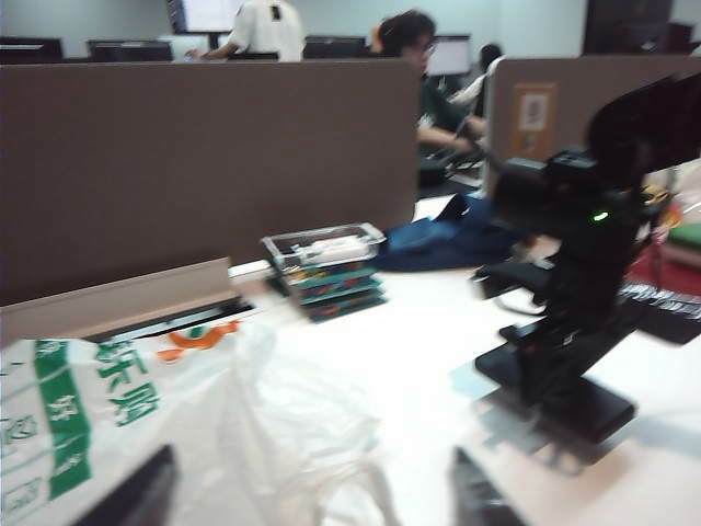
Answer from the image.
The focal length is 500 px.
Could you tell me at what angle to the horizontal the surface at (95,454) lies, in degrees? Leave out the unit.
18

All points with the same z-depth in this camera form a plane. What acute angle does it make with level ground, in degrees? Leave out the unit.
68

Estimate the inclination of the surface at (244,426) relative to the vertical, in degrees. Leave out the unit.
30

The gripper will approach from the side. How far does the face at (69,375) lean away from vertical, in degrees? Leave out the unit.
51

